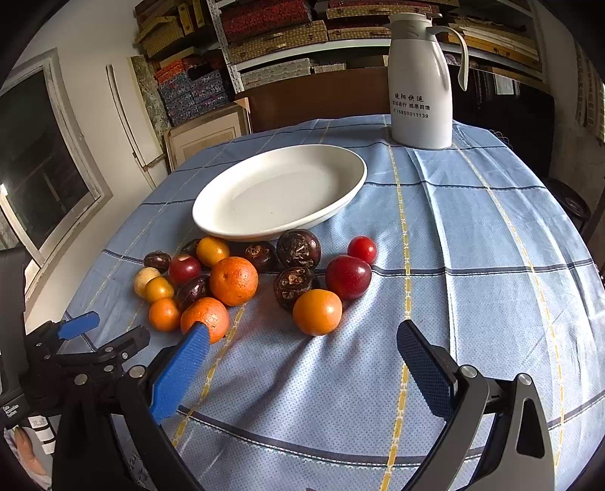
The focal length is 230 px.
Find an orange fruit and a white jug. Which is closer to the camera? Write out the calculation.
Orange fruit: at (318, 309), depth ≈ 16.7 cm
White jug: at (419, 74), depth ≈ 28.9 cm
Compare the depths: 16.7 < 28.9
Closer: orange fruit
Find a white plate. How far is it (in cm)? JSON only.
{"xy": [276, 191], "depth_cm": 34.9}
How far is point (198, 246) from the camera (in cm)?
25.0
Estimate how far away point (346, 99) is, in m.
0.99
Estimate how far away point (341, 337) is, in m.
0.18
